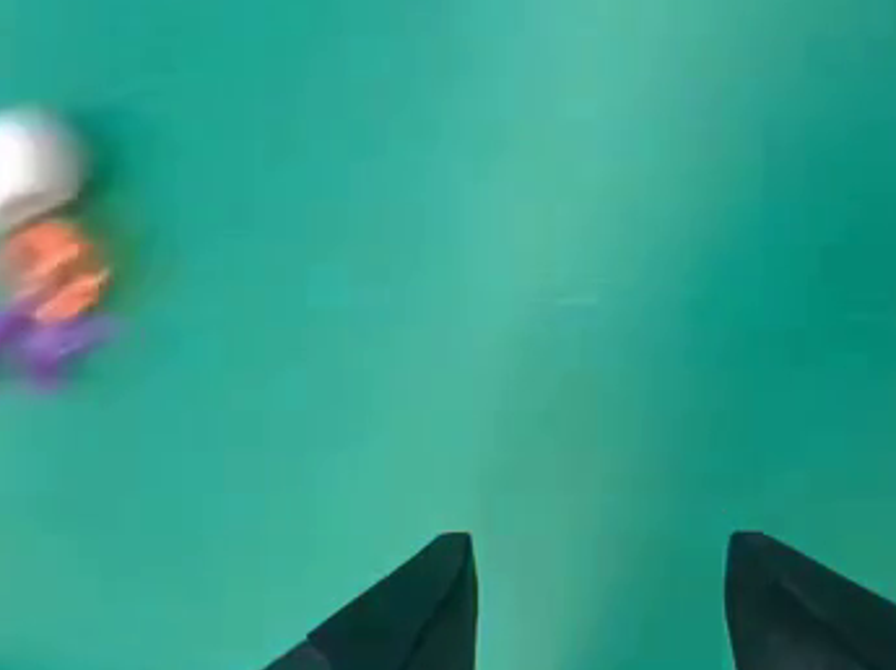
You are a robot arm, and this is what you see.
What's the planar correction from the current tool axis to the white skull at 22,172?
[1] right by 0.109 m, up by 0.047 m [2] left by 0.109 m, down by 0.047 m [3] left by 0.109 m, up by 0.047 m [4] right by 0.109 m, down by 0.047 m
3
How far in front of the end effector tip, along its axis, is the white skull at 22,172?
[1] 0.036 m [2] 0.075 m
2
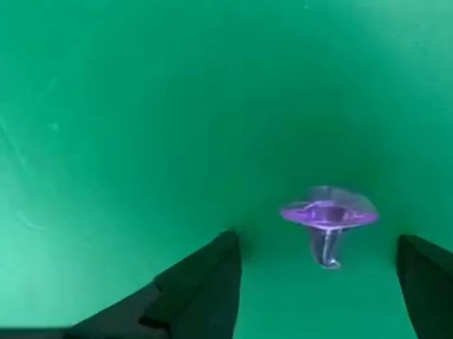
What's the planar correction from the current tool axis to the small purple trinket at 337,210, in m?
Right by 0.002 m, up by 0.015 m
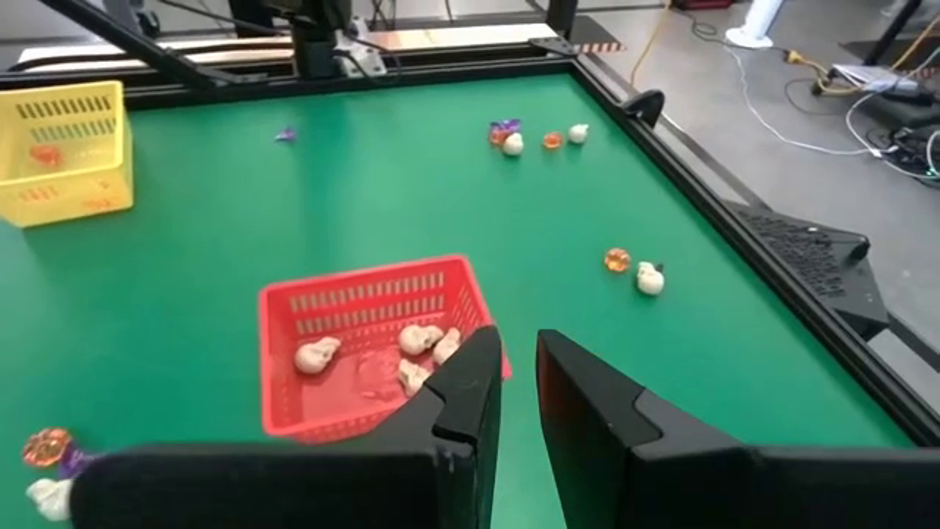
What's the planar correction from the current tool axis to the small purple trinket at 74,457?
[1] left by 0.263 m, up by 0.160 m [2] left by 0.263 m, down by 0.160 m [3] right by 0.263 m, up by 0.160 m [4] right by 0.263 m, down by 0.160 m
2
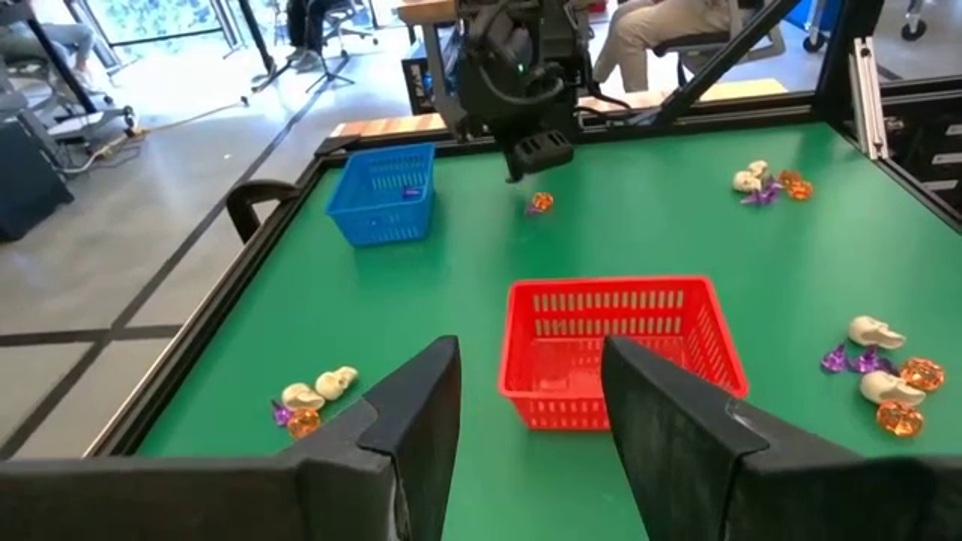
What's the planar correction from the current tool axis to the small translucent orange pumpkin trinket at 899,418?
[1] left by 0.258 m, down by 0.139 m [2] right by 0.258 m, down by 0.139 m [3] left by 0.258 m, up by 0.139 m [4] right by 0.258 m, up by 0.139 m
2
